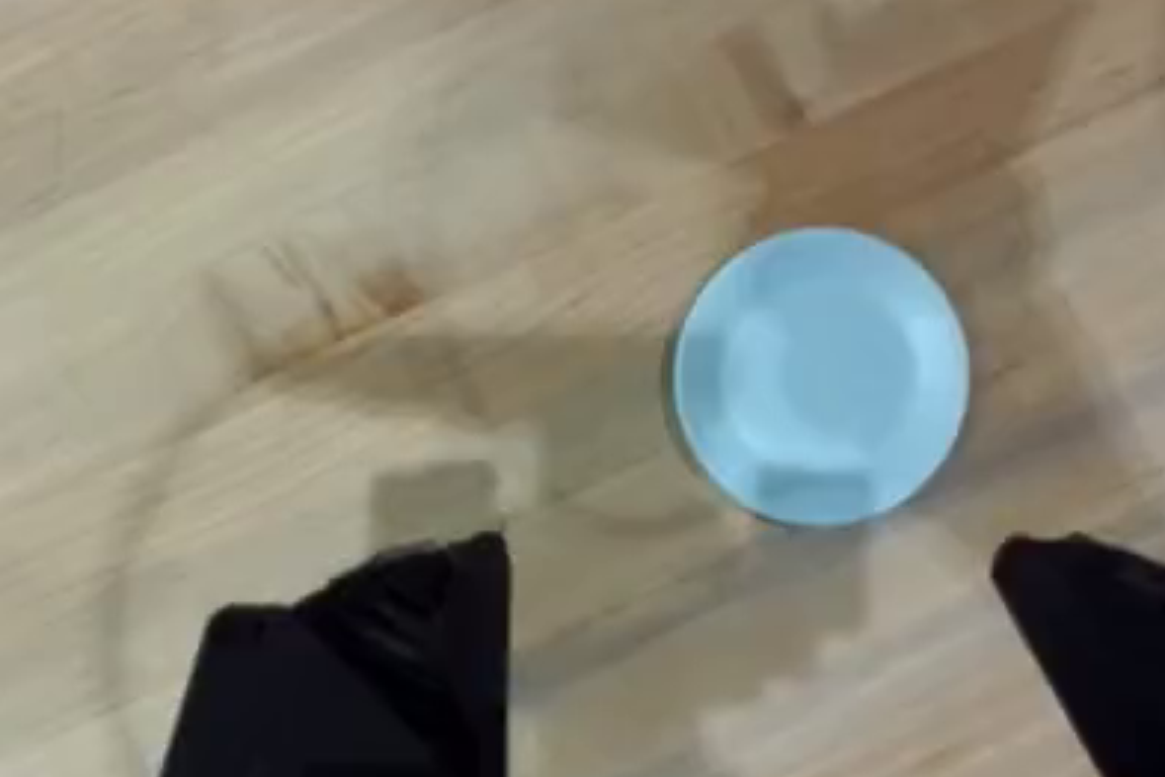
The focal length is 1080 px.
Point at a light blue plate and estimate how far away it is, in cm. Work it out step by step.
Location: (819, 366)
Edges: (715, 481), (927, 270)
Span in pixels = sqrt((927 - 715)^2 + (481 - 270)^2) = 299 px
Actual span: about 11.6 cm
Distance = focal length * actual span / span in pixels = 1080 * 11.6 / 299 = 41.9 cm
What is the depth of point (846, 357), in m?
0.42
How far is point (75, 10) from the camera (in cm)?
40.6
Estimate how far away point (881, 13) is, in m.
0.42
